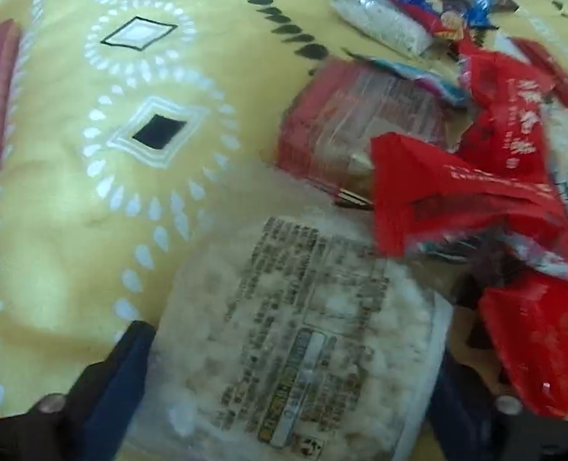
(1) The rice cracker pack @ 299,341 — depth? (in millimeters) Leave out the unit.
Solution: 87
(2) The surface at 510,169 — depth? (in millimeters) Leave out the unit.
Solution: 111
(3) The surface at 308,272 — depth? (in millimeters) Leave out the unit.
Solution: 96
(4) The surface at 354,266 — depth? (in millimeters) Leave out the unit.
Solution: 96
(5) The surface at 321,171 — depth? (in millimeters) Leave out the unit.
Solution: 127
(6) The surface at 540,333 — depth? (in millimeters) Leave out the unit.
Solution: 87
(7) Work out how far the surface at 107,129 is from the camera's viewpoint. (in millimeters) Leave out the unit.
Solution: 151
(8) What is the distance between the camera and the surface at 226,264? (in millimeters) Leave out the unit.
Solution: 101
